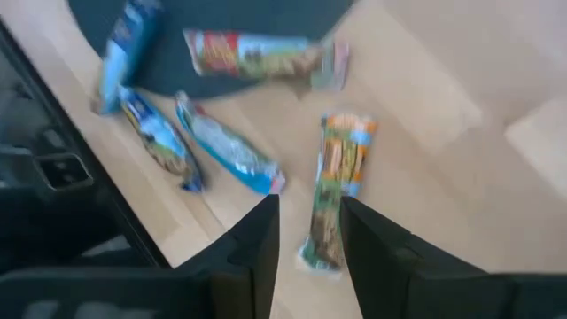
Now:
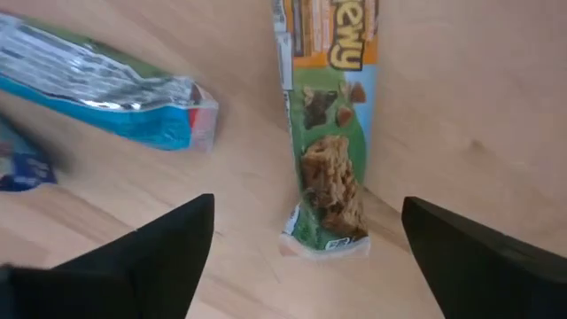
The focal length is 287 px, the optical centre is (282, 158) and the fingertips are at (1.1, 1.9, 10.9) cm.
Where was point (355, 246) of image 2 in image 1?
[332, 273]
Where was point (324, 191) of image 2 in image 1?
[320, 233]
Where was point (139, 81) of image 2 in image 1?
[256, 161]
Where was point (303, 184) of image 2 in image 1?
[312, 227]
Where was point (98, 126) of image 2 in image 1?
[234, 175]
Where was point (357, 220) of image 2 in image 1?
[335, 256]
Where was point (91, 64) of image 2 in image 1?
[240, 149]
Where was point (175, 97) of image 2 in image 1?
[267, 172]
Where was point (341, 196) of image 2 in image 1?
[328, 239]
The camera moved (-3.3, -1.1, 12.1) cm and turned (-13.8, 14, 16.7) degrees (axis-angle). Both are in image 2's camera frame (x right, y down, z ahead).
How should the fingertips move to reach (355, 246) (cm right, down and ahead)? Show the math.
In image 1: (332, 273)
Lens distortion: small
Without the rotation = (332, 273) rotated by (13.8, -14, -16.7) degrees = (280, 190)
Shift in x = 280 - 355 = -75 px
Pixels from centre = 280 - 282 = -2 px
Depth = (focal length × move right - pixels from centre × move ahead) / shift = (287 × (-3.3) - (-2) × 12.1) / (-75) = (-947.1 - (-24.2)) / (-75) = -922.9 / (-75) = 12.3 cm
Right of the camera = (x - centre x) × depth / focal length = (355 - 282) × 12.3 / 287 = 3.1 cm
Down from the camera = (y - centre y) × depth / focal length = (246 - 158) × 12.3 / 287 = 3.8 cm
From the fingertips = (right, down, depth) - fingertips = (3.1, 3.8, 12.3) - (1.1, 1.9, 10.9) = (2.0, 1.9, 1.4) cm
Between the fingers? no
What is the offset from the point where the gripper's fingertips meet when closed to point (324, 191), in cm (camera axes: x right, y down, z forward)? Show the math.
In image 1: (320, 233)
Lens distortion: small
Without the rotation = (320, 233) rotated by (13.8, -14, -16.7) degrees = (259, 159)
Shift in x = 259 - 324 = -65 px
Pixels from centre = 259 - 282 = -23 px
Depth = (focal length × move right - pixels from centre × move ahead) / shift = (287 × (-3.3) - (-23) × 12.1) / (-65) = (-947.1 - (-278.3)) / (-65) = -668.8 / (-65) = 10.3 cm
Right of the camera = (x - centre x) × depth / focal length = (324 - 282) × 10.3 / 287 = 1.5 cm
Down from the camera = (y - centre y) × depth / focal length = (191 - 158) × 10.3 / 287 = 1.2 cm
From the fingertips = (right, down, depth) - fingertips = (1.5, 1.2, 10.3) - (1.1, 1.9, 10.9) = (0.4, -0.7, -0.6) cm
Between the fingers? yes
